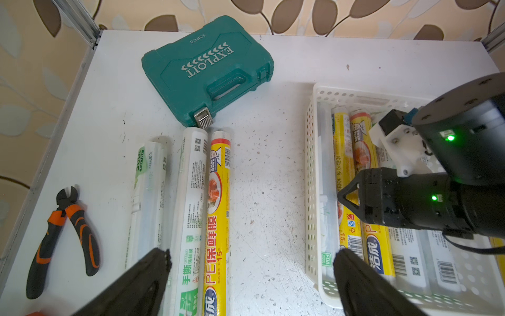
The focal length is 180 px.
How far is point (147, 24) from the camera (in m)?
0.495
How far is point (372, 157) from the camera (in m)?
0.339
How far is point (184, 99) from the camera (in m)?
0.348
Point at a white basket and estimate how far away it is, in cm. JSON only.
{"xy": [440, 304], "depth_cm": 24.3}
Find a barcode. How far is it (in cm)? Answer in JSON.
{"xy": [398, 260], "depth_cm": 28.1}
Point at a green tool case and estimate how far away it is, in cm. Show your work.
Position in the image: (202, 70)
Endpoints: (163, 99), (251, 37)
Size in pixels = sqrt((251 - 163)**2 + (99 - 37)**2) = 108 px
Actual size ~ 24.0 cm
Distance = focal length * actual size / size in pixels = 180 * 24.0 / 108 = 40.0 cm
